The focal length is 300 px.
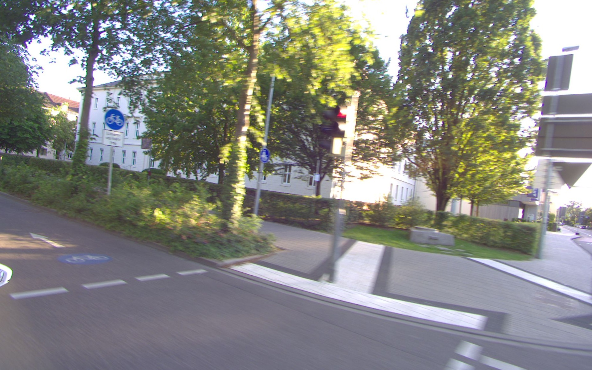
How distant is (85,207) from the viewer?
891 cm

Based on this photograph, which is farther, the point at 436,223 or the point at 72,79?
the point at 436,223

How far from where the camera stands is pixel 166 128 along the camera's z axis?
16992 mm

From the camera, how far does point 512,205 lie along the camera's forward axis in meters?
43.3

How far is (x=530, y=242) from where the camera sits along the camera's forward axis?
13128 mm

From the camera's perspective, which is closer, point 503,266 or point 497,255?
point 503,266

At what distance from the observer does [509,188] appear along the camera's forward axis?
2799 centimetres

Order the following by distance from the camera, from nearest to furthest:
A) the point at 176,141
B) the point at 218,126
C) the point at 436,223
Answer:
the point at 436,223 < the point at 176,141 < the point at 218,126

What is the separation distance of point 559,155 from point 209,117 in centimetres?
1465

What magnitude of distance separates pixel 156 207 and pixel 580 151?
11.8 m

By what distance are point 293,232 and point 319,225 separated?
5.72 ft

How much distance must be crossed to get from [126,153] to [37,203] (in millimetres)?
38019

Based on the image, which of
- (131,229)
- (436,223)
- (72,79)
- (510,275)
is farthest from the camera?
(436,223)

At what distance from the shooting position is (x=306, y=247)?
841cm

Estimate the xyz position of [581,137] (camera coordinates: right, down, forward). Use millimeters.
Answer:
(7012, -1322, 7503)

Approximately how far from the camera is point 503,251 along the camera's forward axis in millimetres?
13375

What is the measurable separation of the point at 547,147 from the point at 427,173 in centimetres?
1107

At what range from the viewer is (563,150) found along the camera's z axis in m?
7.58

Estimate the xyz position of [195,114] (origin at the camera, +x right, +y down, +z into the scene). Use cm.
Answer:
(-613, -455, 1824)

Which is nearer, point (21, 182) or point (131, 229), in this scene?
point (131, 229)

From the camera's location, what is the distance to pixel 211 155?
20185 millimetres

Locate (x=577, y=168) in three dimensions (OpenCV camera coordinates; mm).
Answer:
(6874, -580, 7468)

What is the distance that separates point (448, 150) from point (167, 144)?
15.9 m
